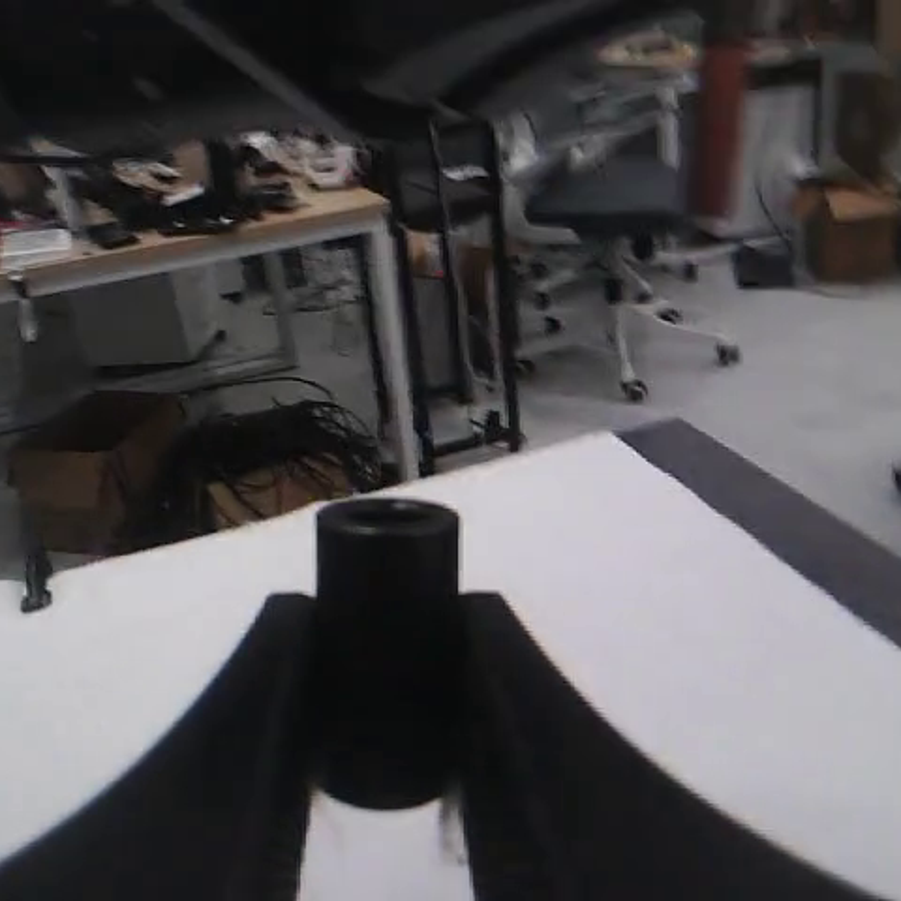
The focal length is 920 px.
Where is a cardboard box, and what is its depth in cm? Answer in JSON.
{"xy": [79, 470], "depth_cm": 199.5}
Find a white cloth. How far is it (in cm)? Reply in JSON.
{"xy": [723, 661], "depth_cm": 57.4}
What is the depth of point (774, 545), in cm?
67.7
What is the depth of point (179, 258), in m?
1.720
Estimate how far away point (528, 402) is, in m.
2.621
